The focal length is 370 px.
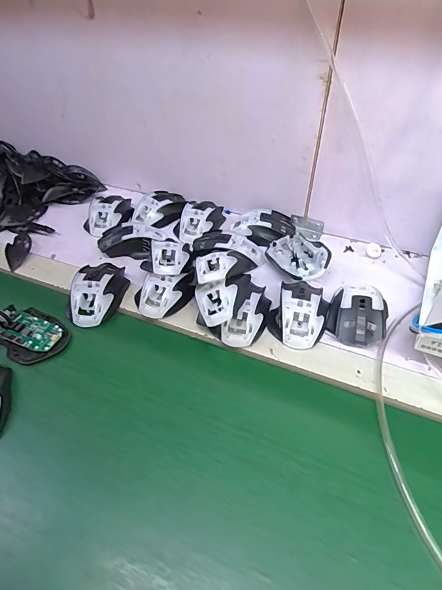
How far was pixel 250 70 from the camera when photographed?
1.724ft

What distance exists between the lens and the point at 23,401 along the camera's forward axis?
0.43 meters

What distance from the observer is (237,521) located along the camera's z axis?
1.127ft

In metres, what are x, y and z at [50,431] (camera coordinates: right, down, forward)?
(-0.186, 0.148, 0.404)

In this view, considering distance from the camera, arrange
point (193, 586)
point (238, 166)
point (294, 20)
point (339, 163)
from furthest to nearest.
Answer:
1. point (238, 166)
2. point (339, 163)
3. point (294, 20)
4. point (193, 586)

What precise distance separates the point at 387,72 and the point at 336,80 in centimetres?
6.2

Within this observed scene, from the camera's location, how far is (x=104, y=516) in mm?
350

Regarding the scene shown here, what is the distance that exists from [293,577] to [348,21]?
1.943 ft

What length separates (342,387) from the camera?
441mm

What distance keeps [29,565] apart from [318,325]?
38.5 cm

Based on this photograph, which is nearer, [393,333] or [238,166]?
[393,333]

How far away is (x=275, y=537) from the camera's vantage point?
0.34m

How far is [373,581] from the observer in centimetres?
31.1

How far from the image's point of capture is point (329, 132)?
54.3cm

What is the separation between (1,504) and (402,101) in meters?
0.64

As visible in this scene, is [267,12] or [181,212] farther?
[181,212]

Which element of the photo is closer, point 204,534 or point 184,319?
point 204,534

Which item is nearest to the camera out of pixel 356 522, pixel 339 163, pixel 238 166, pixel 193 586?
pixel 193 586

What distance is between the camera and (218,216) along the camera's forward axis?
68.5 centimetres

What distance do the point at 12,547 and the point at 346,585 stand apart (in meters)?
0.29

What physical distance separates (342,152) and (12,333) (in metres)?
0.53

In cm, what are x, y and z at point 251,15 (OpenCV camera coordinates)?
(3.9, -36.1, 48.1)

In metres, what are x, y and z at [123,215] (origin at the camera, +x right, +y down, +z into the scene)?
(-0.176, -0.144, 0.676)
